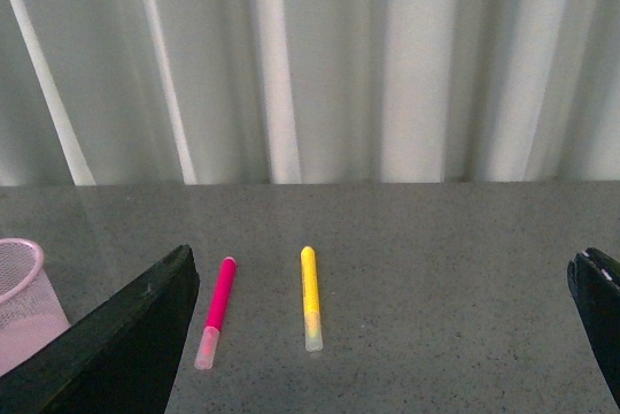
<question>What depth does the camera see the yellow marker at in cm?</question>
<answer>44.6</answer>
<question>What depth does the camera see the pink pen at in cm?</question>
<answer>42.8</answer>
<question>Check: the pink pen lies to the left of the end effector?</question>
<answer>Yep</answer>
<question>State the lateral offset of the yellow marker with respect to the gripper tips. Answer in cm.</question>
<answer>left: 3.6</answer>
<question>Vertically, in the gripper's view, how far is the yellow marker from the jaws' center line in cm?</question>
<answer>down: 28.2</answer>
